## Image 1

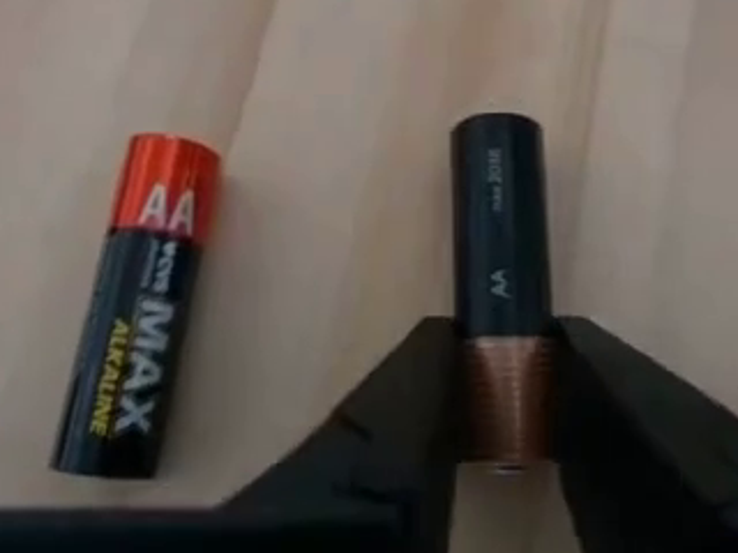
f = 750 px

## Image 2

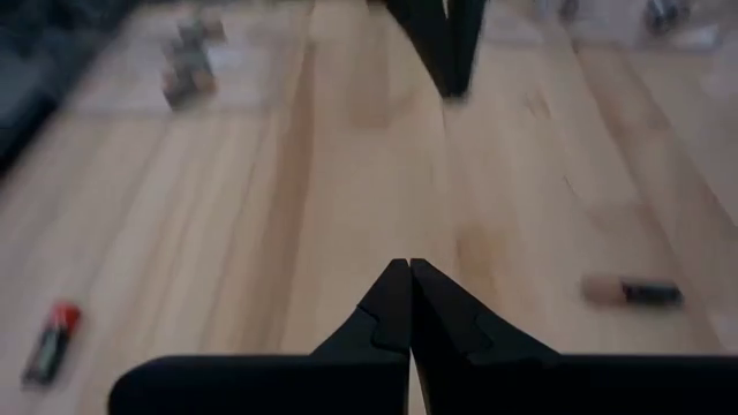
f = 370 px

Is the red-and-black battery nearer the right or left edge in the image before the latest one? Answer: left
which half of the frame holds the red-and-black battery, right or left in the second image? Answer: left
